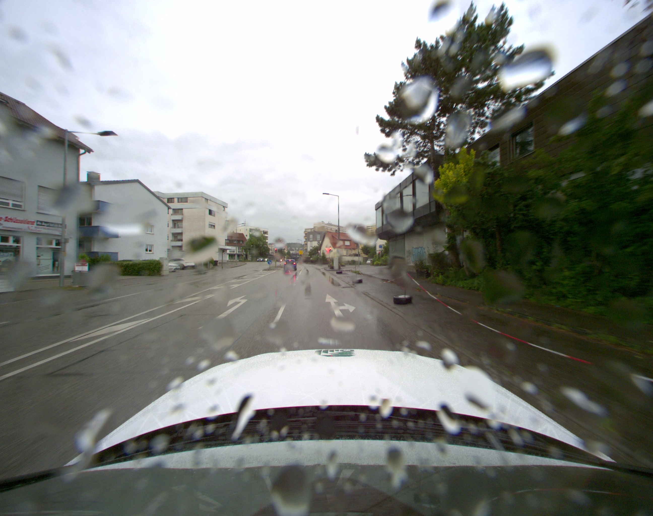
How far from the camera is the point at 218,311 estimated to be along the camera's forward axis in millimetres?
7140

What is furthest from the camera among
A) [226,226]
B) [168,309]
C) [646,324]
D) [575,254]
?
[226,226]

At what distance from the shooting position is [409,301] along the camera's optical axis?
7.64m

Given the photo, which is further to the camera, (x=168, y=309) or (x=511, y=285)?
(x=511, y=285)

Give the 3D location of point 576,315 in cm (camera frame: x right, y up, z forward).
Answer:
(539, -128, 537)

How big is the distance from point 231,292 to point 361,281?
24.4ft

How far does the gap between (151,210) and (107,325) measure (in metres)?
35.0

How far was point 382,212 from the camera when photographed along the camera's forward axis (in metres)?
25.3

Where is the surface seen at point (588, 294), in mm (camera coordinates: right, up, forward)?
(6467, -947, 6141)

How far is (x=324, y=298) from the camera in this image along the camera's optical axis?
8.98m

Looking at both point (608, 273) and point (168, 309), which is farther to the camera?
point (168, 309)

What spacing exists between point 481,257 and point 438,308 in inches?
192

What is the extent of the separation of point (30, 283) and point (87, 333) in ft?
44.6

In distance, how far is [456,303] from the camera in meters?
7.40

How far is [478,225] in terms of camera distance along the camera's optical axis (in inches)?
318

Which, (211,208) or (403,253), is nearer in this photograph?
(403,253)

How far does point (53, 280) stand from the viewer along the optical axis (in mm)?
14920

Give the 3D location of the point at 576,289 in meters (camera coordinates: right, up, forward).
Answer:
(6.48, -0.87, 6.45)

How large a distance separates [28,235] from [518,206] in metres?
25.3

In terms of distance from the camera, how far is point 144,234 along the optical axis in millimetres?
32161

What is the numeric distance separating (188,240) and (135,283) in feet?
135

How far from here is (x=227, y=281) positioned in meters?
16.1

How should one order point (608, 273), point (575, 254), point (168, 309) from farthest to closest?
point (575, 254)
point (168, 309)
point (608, 273)
